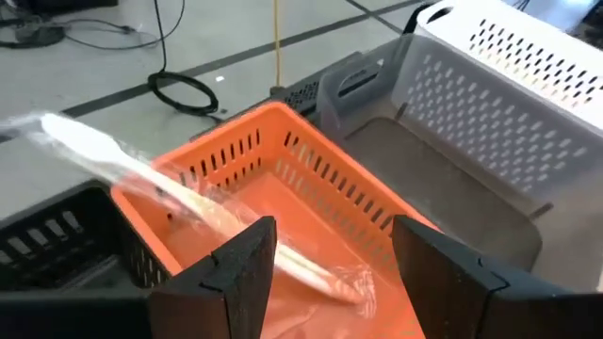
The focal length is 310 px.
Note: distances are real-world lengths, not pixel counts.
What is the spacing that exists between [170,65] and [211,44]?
0.306 metres

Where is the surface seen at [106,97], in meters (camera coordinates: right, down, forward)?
(-0.900, -0.343, 1.381)

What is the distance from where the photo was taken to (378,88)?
10.72 inches

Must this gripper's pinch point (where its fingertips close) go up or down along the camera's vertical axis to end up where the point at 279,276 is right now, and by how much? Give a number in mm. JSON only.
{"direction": "down", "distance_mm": 44}

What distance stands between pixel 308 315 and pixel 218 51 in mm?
1825

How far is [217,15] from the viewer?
1986 millimetres

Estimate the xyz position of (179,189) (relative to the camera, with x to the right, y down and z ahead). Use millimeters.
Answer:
(-61, 8, 148)

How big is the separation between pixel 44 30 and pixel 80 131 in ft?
6.697

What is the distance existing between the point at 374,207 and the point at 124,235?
135mm

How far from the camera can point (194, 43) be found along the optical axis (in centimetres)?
175.0

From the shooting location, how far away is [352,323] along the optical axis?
0.176 m

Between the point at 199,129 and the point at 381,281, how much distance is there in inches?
51.33

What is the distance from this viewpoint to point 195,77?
1570 mm

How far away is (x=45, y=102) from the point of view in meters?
1.304

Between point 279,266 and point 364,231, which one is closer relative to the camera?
point 279,266

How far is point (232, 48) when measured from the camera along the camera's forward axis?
1.785m

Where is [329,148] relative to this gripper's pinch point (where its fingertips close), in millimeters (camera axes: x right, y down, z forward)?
(5, -34, 77)

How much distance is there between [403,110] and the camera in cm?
30.1

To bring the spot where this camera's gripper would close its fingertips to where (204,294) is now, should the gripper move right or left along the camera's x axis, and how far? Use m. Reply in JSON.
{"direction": "left", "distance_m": 0.029}

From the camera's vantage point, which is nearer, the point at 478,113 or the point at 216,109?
the point at 478,113

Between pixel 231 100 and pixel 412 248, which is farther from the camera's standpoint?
pixel 231 100

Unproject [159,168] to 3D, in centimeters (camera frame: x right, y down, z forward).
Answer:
(-7.2, -0.2, 15.1)

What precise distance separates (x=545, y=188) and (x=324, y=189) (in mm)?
187

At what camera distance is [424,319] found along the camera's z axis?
8.4cm

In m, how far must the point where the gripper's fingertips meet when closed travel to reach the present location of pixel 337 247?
0.102

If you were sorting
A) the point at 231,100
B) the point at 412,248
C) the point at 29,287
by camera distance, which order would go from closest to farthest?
the point at 412,248 < the point at 29,287 < the point at 231,100

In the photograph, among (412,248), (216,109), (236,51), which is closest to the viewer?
(412,248)
